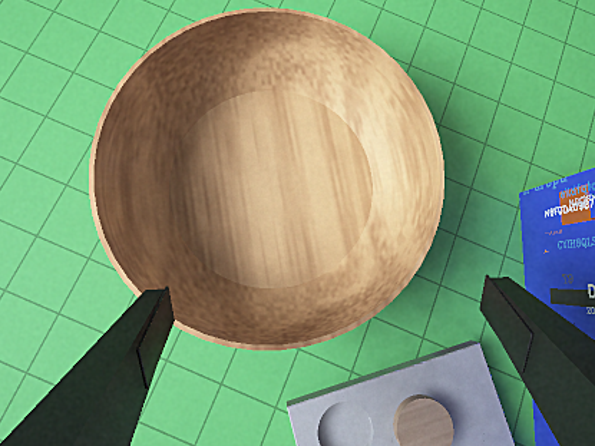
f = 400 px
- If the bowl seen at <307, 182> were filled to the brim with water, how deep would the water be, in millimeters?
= 41
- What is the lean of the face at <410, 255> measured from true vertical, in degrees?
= 9
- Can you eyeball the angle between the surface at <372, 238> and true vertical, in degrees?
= 46
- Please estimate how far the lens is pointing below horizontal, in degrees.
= 82
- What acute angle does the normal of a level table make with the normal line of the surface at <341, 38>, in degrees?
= 85
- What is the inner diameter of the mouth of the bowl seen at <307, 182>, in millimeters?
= 149
